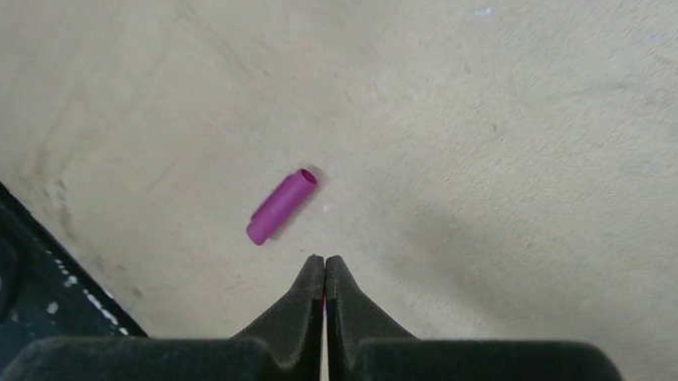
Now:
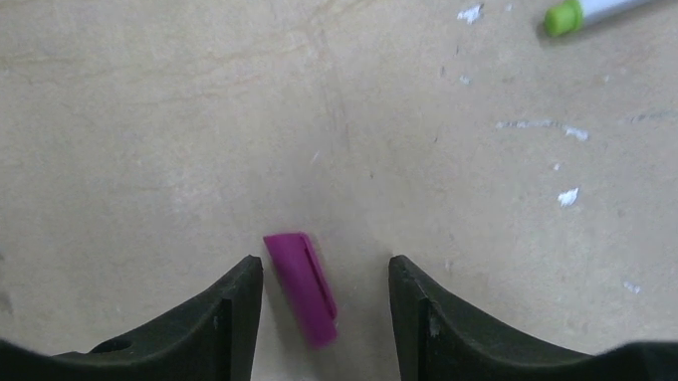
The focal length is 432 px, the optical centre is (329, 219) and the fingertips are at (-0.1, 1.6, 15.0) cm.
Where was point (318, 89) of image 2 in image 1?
[207, 44]
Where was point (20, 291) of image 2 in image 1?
[141, 282]
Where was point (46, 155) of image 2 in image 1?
[111, 194]
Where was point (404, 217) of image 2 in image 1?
[299, 85]
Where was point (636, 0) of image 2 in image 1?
out of view
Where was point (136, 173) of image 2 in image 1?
[153, 170]
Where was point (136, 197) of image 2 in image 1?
[161, 185]
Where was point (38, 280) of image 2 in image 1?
[144, 269]
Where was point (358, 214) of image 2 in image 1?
[273, 103]
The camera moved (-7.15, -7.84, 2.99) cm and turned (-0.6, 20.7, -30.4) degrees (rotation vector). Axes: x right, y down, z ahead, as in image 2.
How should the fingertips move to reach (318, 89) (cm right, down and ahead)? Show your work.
Same point in image 1: (207, 44)
Lens distortion: small
Without the rotation = (207, 44) rotated by (0.6, -20.7, 30.4) degrees = (152, -73)
Shift in x = 152 - 318 = -166 px
Pixels from centre = 152 - 329 = -177 px
Depth = (focal length · move right - pixels from centre · move ahead) / shift = (432 · (-7.15) - (-177) · 2.99) / (-166) = (-3088.8 - (-529.23)) / (-166) = -2559.57 / (-166) = 15.4 cm
Right of the camera = (x - centre x) · depth / focal length = (318 - 329) · 15.4 / 432 = -0.4 cm
Down from the camera = (y - centre y) · depth / focal length = (89 - 219) · 15.4 / 432 = -4.6 cm
Offset = (right, down, depth) - fingertips = (-0.4, -4.6, 15.4) - (-0.1, 1.6, 15.0) = (-0.3, -6.2, 0.4) cm
Between the fingers? no
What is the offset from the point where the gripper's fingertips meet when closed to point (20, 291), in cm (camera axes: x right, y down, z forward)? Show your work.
Same point in image 1: (141, 282)
Lens distortion: small
Without the rotation = (141, 282) rotated by (0.6, -20.7, 30.4) degrees = (-91, 113)
Shift in y = 113 - 291 = -178 px
Pixels from centre = 113 - 219 = -106 px
Depth = (focal length · move down - pixels from centre · move ahead) / shift = (432 · (-7.84) - (-106) · 2.99) / (-178) = (-3386.88 - (-316.94)) / (-178) = -3069.94 / (-178) = 17.2 cm
Right of the camera ≈ -12.5 cm
Down from the camera ≈ 2.9 cm
Offset = (right, down, depth) - fingertips = (-12.5, 2.9, 17.2) - (-0.1, 1.6, 15.0) = (-12.4, 1.3, 2.2) cm
Between the fingers? no
